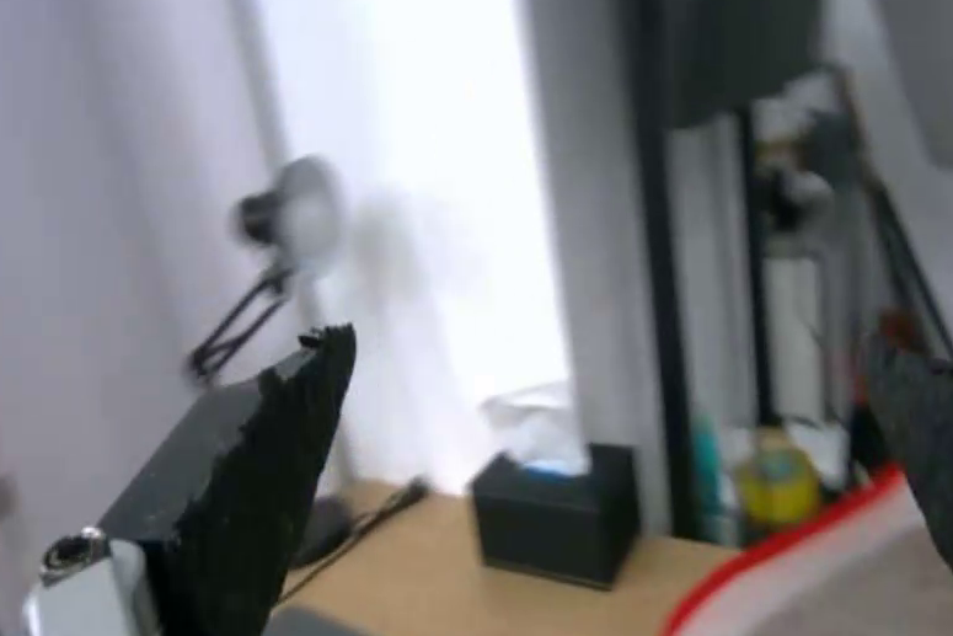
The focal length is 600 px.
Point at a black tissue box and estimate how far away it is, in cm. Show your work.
Pixel: (547, 525)
Endpoints: (478, 527), (638, 512)
Size in the image = √((638 - 478)² + (527 - 512)²) = 161 px
Actual size ≈ 21.6 cm
Depth = focal length · actual size / size in the image = 600 · 21.6 / 161 = 80.5 cm
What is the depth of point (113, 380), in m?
1.135
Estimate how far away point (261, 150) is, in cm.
103.3
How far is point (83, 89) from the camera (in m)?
1.105
